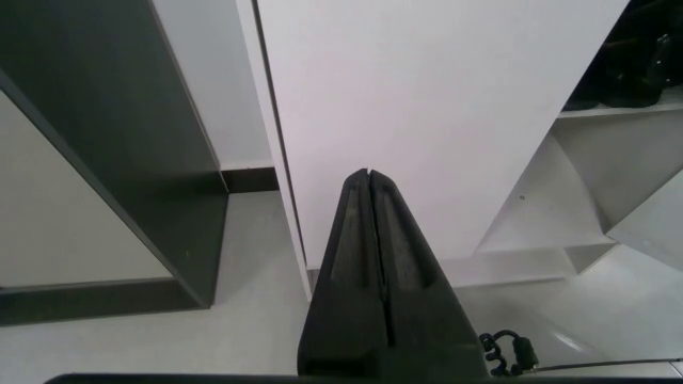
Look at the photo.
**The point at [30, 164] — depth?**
approx. 30.2 centimeters

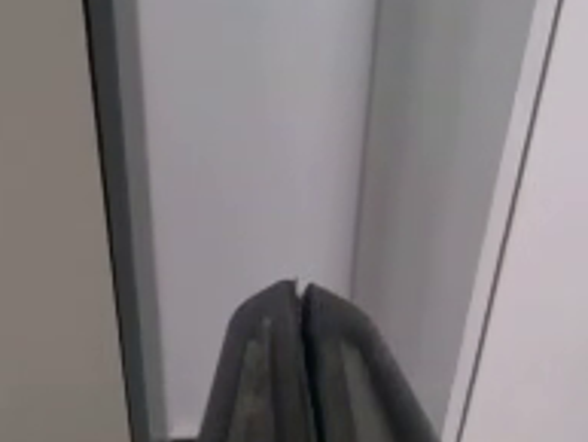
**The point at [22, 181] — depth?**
approx. 41.5 centimeters

